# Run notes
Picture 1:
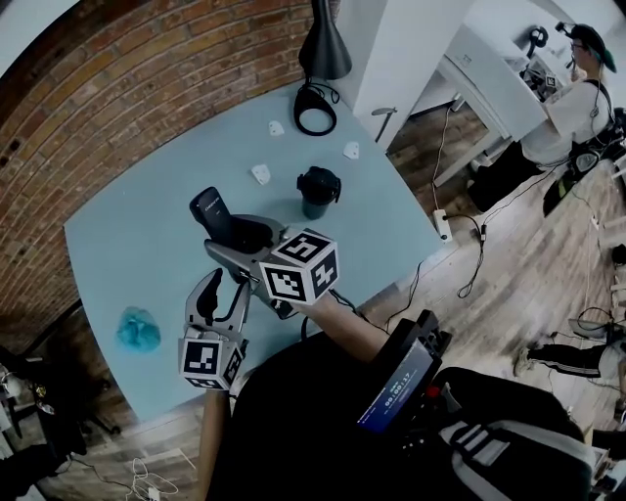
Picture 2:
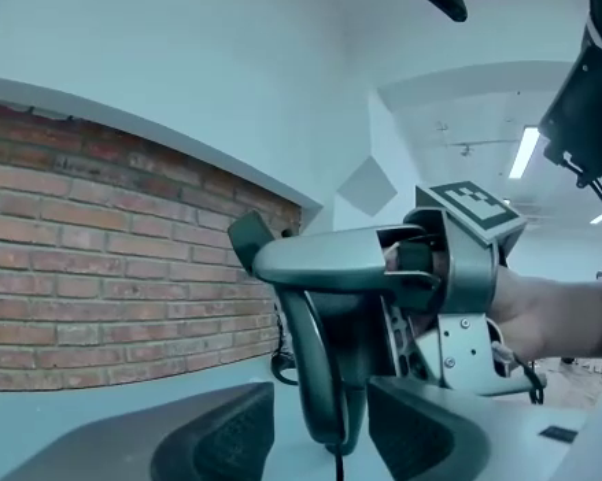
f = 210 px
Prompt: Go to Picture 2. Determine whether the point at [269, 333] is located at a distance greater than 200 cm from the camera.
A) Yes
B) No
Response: B) No

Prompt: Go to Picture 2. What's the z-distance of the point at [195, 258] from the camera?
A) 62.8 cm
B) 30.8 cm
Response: A) 62.8 cm

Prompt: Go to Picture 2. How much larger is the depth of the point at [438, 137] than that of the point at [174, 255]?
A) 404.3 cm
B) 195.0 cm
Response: B) 195.0 cm

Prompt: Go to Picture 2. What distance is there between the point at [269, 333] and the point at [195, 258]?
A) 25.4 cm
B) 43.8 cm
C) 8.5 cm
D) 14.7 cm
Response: B) 43.8 cm

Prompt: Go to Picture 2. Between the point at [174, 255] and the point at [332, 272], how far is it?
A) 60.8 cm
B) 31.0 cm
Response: A) 60.8 cm

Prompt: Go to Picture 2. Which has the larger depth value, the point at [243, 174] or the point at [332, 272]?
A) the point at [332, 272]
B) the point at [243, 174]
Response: B) the point at [243, 174]

